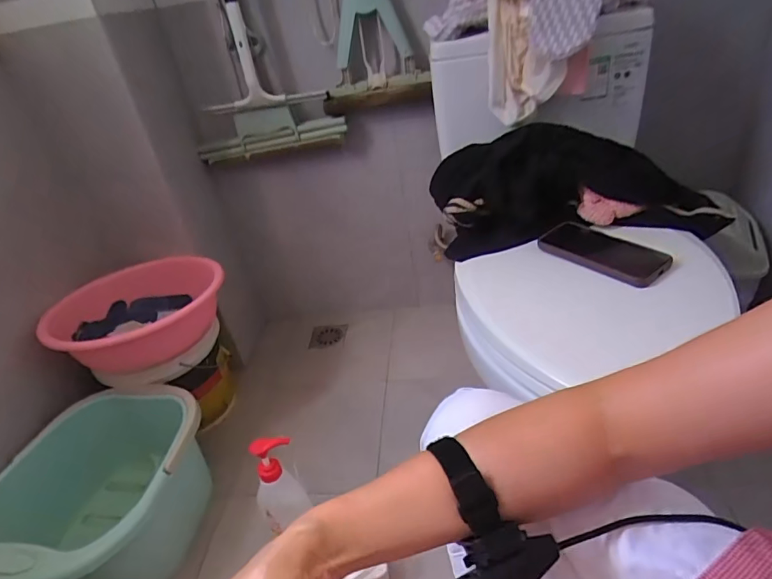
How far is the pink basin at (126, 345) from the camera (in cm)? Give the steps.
Endpoints: (36, 337), (225, 274)
Actual span ≈ 43.2 cm
Span in the image = sqrt((225 - 36)^2 + (337 - 274)^2) = 199 px
Focal length ≈ 480 px
Depth = focal length * actual span / span in the image = 480 * 43.2 / 199 = 104.2 cm
